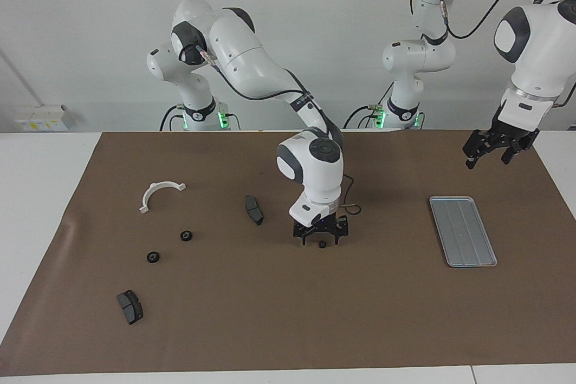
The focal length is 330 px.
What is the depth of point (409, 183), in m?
1.109
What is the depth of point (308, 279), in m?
0.908
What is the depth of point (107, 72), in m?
1.694
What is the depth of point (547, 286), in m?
0.916
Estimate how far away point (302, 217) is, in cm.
77.4
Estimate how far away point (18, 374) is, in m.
0.764
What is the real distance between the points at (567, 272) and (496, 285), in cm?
22.5
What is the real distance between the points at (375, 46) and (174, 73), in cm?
101.9
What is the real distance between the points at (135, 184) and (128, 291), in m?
0.366
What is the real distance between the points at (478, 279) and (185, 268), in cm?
80.9
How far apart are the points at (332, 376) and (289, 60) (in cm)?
144.8
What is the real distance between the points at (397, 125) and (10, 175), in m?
1.392
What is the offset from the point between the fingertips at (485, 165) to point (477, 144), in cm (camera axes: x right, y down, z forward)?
-6.1, -3.7, -8.3
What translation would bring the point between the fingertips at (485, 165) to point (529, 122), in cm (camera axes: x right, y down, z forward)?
-3.0, -5.8, -19.6
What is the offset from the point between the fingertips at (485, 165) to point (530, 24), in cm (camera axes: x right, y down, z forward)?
-3.4, -22.4, -20.6
